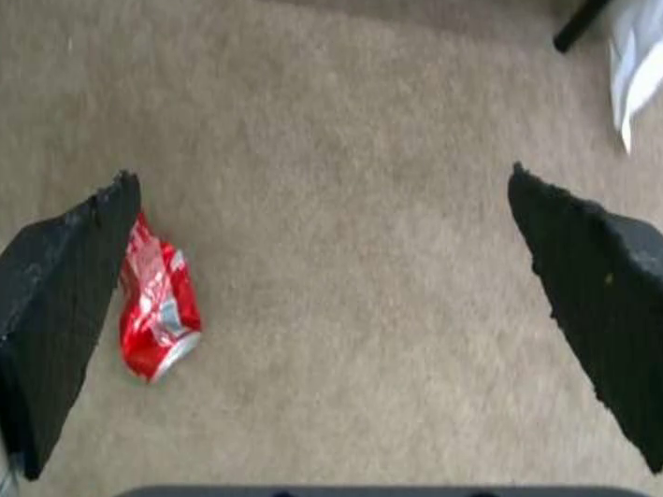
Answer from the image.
The width across the can works out to 6.4 centimeters.
The distance from the camera to the can comes out to 40.9 centimeters.
